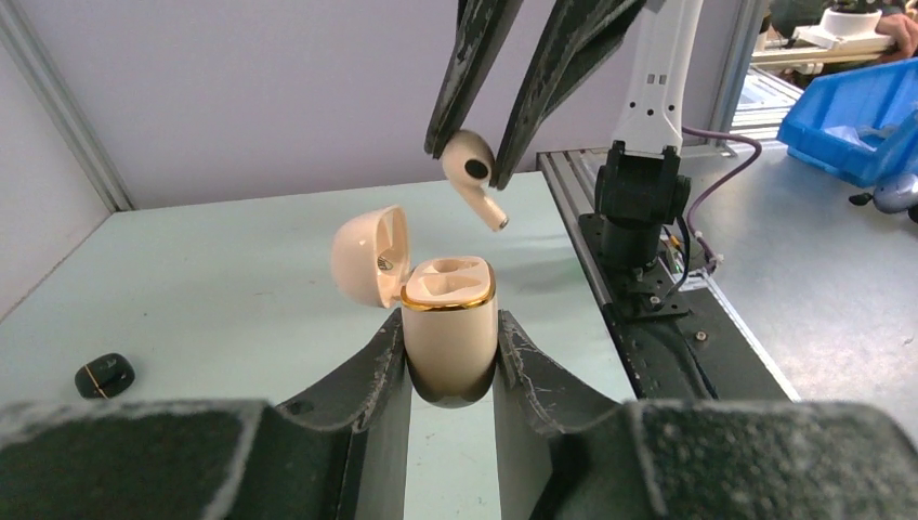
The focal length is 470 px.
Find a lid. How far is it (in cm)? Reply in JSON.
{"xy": [371, 259], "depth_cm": 10.2}
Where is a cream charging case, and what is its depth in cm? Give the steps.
Position in the image: (444, 291)
Endpoints: (365, 213), (492, 378)
Size in pixels = √((492 − 365)² + (378 − 213)²) = 208 px
Actual size ≈ 4.9 cm
Distance from the camera = focal length × actual size / size in pixels = 470 × 4.9 / 208 = 11.1 cm
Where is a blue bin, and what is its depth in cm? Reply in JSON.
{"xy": [865, 98], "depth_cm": 72.4}
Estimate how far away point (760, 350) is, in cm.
43.6
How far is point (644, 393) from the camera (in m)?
0.411
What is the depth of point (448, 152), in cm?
12.5
